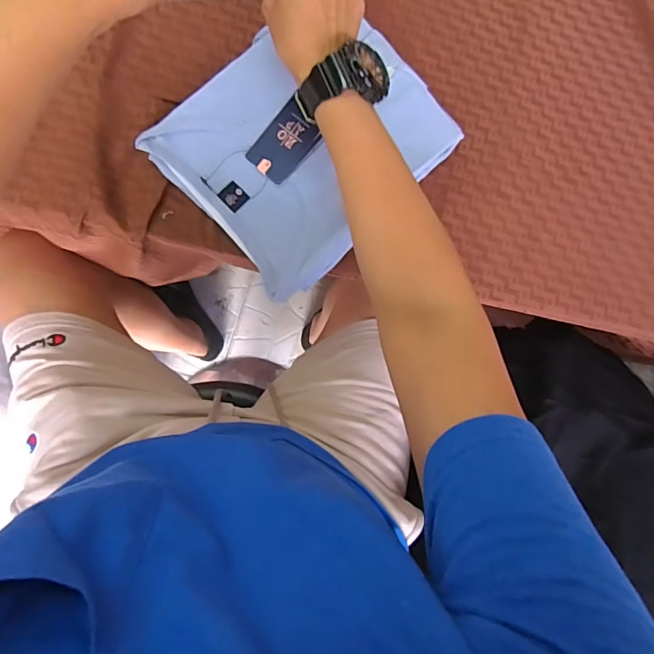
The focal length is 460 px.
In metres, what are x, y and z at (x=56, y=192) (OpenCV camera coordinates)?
(-0.272, -0.135, 0.467)

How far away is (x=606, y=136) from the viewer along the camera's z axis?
1.787 ft

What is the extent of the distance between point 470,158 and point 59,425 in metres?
0.547

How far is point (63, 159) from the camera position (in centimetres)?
46.2

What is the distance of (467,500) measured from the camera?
0.245m

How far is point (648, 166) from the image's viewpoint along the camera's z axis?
547 millimetres

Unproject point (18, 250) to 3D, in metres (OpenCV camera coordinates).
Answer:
(-0.403, -0.101, 0.611)

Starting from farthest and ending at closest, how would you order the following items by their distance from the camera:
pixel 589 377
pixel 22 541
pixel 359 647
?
pixel 589 377 > pixel 22 541 > pixel 359 647

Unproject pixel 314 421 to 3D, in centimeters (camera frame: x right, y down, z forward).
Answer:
(-1.5, 11.5, 57.2)

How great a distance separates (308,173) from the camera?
474 millimetres

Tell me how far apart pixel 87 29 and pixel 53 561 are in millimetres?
300

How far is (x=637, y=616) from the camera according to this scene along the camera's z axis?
0.641 feet

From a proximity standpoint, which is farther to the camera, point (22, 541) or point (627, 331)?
point (627, 331)

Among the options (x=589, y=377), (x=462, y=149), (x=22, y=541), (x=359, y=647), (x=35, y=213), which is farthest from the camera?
(x=589, y=377)

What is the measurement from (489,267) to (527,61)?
25.3cm

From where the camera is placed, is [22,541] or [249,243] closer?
[22,541]

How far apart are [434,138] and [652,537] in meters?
0.512

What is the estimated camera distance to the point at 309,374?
2.019 ft

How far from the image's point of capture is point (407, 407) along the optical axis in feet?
1.066

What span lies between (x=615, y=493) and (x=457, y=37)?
1.830ft

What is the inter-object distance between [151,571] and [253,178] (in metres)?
0.352

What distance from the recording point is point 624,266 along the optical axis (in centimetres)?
53.8

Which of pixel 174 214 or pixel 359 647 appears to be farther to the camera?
pixel 174 214
